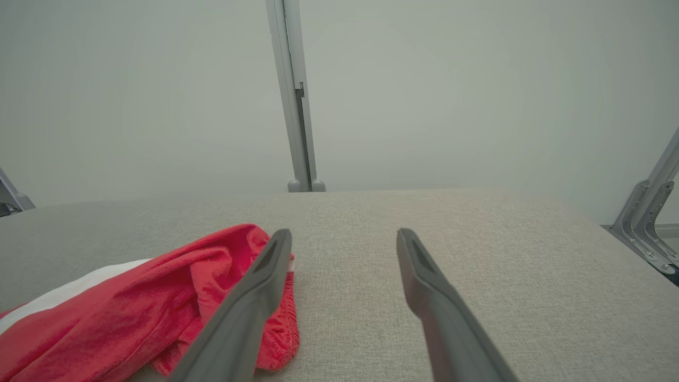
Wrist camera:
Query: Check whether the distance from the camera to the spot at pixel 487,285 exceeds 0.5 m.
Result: Nope
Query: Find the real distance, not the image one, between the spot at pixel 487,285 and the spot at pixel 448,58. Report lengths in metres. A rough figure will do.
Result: 0.54 m
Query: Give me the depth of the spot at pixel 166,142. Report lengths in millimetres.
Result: 733 mm
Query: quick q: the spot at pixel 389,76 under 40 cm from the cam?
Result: Nope
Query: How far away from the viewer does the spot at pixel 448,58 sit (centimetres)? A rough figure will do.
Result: 59 cm
